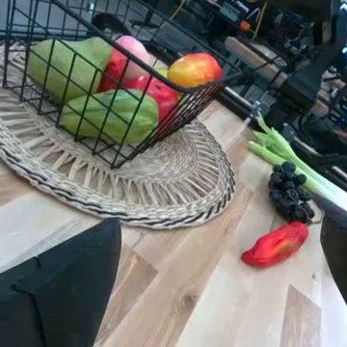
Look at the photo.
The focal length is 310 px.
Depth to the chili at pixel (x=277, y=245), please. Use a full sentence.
Measured from the camera, the chili at pixel (x=277, y=245) is 36.1cm away.
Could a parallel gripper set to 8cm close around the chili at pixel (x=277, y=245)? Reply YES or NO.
YES
